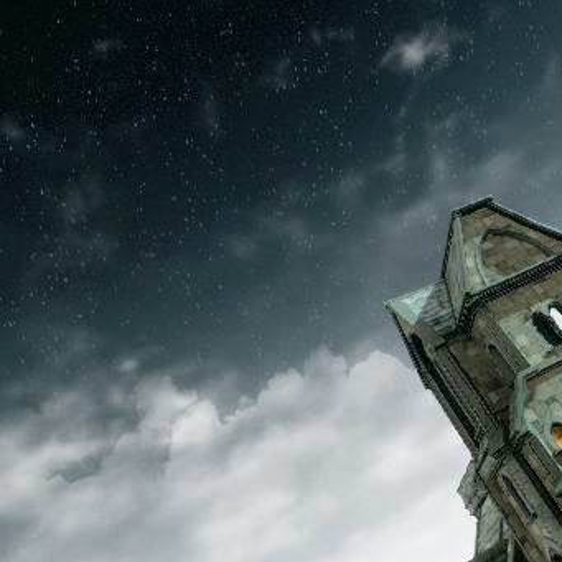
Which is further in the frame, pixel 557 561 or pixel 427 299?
pixel 427 299

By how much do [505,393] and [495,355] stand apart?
1679mm

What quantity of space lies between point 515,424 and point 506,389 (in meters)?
3.76

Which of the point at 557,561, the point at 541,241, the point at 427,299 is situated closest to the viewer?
the point at 557,561

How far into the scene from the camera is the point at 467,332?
24.7 metres

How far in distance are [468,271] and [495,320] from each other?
272 cm

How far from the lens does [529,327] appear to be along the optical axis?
22.0 m

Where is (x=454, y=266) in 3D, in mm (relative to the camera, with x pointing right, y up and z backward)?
(9098, 849, -26191)

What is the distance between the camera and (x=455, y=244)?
84.3 ft

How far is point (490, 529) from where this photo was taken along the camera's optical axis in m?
34.2

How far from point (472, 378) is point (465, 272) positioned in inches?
190

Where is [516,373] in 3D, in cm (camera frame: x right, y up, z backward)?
(1009, -381, -2154)

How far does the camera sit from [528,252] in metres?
24.2

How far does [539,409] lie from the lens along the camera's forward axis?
65.4ft

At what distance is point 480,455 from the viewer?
23962 mm

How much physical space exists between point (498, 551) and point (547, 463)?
11915 millimetres

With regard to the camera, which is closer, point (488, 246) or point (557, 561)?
point (557, 561)

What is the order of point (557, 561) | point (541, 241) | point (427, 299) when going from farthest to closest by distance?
point (427, 299) > point (541, 241) > point (557, 561)

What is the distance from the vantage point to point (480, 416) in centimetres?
2261

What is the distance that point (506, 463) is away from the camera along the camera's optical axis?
21.1m

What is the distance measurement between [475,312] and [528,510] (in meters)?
8.51

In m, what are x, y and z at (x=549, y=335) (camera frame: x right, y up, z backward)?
(15.01, -2.92, -27.79)
